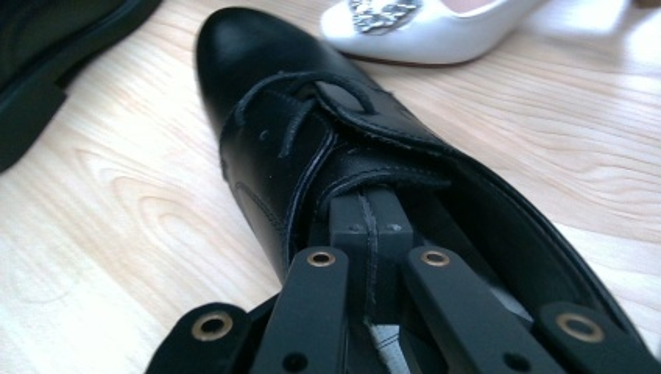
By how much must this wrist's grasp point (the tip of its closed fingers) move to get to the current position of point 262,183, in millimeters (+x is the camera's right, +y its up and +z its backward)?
(-35, 10, -22)

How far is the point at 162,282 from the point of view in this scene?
200 millimetres

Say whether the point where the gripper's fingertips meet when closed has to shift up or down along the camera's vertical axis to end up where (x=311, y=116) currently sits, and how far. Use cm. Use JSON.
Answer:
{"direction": "up", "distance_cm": 3.5}

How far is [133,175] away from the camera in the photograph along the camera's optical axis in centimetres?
23.3

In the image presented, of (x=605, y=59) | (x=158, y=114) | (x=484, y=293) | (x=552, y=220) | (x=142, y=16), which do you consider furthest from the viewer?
(x=142, y=16)

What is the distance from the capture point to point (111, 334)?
0.637 ft

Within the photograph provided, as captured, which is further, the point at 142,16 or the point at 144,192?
the point at 142,16

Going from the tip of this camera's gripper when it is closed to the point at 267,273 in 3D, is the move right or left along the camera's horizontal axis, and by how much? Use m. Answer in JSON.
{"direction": "left", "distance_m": 0.044}

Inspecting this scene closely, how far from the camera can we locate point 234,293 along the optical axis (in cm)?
19.0

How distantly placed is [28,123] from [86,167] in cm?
6.0

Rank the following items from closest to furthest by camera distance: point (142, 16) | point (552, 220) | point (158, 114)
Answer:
point (552, 220), point (158, 114), point (142, 16)

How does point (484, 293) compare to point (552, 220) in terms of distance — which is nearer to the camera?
point (484, 293)

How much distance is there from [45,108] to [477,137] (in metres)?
0.31

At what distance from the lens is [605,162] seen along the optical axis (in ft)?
0.59

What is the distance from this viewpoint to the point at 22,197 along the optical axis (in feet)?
0.80

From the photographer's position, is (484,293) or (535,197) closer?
(484,293)

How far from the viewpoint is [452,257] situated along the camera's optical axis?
0.07 metres

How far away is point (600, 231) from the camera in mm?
168

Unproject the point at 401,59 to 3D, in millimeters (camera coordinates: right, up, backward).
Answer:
(47, 83, -219)

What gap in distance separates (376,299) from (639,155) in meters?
0.19

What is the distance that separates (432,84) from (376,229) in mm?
164

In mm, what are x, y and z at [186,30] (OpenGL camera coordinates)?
(-118, 130, -278)

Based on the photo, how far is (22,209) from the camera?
0.24 metres

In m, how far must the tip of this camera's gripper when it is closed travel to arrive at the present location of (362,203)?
0.02

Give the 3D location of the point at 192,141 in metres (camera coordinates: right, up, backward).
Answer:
(-0.095, 0.032, -0.234)

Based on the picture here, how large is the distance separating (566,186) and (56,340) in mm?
302

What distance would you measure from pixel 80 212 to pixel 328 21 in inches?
8.28
